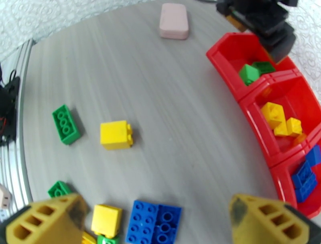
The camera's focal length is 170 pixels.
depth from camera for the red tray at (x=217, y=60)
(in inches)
approx. 11.3 inches
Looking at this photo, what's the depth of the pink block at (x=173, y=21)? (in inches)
approx. 13.8 inches
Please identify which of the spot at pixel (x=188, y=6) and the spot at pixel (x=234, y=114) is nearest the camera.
the spot at pixel (x=234, y=114)
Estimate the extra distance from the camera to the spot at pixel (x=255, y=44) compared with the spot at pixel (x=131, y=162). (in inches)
approx. 2.2 inches
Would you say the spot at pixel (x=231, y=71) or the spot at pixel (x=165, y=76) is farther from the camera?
the spot at pixel (x=165, y=76)
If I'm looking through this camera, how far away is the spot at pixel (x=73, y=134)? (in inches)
approx. 9.3 inches
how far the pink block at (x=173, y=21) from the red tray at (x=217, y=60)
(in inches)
approx. 6.4 inches
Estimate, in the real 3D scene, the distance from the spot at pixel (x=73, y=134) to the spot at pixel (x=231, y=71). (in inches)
approx. 11.2 inches
